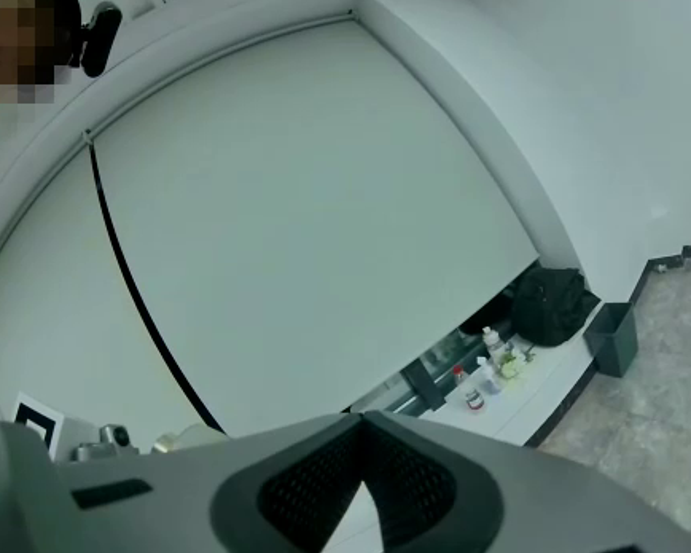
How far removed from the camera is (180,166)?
3.110 feet

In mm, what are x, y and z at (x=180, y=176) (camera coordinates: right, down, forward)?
(-742, -458, 943)

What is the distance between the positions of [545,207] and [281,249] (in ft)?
4.086

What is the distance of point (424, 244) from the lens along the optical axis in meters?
1.008

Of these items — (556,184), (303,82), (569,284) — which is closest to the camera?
(569,284)

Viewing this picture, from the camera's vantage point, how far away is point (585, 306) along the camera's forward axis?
0.772 m

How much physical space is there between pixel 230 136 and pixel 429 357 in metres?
1.613

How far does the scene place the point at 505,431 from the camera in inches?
29.37

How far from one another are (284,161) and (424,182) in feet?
2.077

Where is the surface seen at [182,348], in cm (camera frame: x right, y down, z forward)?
(-67.2, 28.1, 86.0)

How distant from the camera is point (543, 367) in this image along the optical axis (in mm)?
794

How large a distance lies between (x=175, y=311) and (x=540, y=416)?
164.4 cm

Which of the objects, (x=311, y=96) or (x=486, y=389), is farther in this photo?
(x=311, y=96)

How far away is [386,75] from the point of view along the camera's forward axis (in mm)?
1116

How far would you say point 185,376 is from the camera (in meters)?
0.845

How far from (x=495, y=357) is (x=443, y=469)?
44.53 inches

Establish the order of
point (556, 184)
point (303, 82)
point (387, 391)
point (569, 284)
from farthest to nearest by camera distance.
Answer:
point (387, 391)
point (303, 82)
point (556, 184)
point (569, 284)

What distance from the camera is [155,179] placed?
930 millimetres

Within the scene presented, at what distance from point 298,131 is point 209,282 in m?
0.767

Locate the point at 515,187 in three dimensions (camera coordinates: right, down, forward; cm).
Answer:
(85.8, -47.5, 103.4)

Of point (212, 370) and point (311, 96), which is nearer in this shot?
point (212, 370)

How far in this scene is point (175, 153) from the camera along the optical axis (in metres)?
0.953

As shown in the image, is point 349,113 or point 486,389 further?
point 349,113
